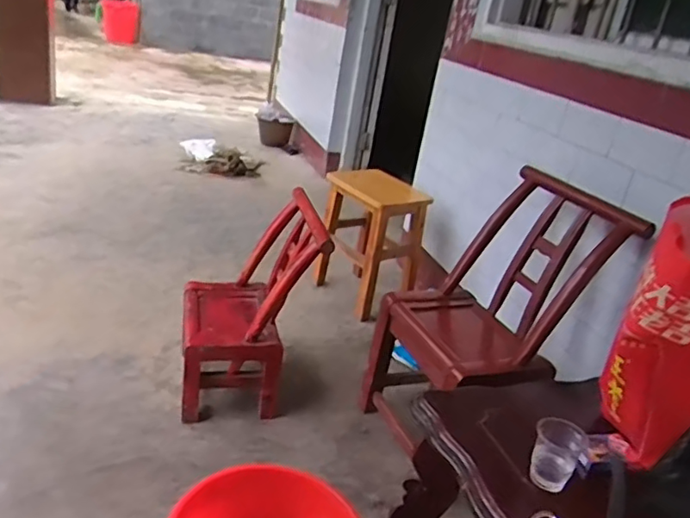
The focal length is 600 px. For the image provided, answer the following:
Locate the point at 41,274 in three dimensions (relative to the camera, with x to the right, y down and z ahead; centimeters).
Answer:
(-100.0, 5.1, 196.8)

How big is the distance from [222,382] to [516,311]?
767mm

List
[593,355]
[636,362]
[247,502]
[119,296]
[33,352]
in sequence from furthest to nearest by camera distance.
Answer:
[119,296]
[33,352]
[593,355]
[247,502]
[636,362]

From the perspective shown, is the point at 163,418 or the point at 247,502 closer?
the point at 247,502

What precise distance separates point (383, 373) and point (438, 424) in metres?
0.628

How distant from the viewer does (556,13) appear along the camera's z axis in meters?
1.763

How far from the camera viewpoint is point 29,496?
1227mm

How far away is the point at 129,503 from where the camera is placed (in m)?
1.267

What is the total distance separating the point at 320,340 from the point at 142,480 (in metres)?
0.661

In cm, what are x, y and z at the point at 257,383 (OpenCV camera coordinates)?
(-21.5, 30.6, 147.4)

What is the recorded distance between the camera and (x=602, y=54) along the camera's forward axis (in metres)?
1.138

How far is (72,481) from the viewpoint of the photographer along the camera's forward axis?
1282mm

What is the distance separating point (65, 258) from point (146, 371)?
66.6cm

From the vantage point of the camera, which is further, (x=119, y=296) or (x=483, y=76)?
(x=119, y=296)

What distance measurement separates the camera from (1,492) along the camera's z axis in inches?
47.90

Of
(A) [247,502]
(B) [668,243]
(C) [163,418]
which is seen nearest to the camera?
(B) [668,243]

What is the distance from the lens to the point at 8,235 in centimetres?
216.1

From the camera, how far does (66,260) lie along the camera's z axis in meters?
2.053

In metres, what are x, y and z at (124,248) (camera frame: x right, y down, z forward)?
(-0.787, -0.037, 2.129)

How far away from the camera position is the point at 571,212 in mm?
1268

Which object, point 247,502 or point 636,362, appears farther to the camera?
point 247,502

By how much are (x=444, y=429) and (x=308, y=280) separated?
51.26 inches

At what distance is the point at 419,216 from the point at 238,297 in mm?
618
